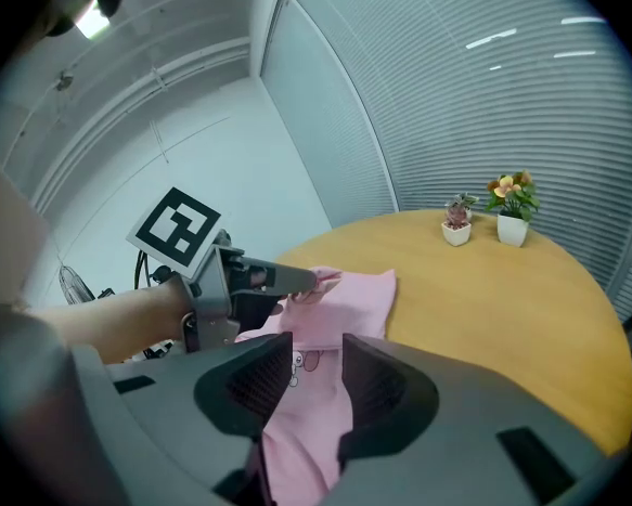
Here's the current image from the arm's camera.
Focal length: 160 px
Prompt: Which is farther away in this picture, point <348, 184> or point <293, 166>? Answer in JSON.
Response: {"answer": "point <293, 166>"}

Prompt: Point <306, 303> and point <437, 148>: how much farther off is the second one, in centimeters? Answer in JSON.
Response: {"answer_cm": 30.5}

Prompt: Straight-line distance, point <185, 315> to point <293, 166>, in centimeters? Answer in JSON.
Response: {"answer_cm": 189.2}

